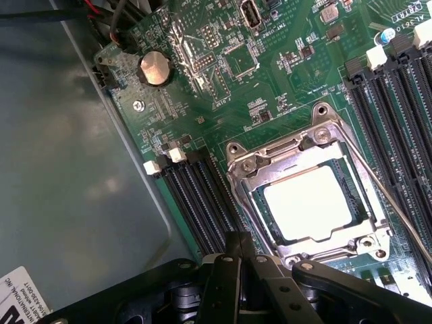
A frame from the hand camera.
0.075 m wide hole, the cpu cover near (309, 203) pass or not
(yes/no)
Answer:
yes
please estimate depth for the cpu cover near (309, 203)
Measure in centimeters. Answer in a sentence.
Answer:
Along the camera's viewing axis, the cpu cover near (309, 203) is 15.6 cm out.
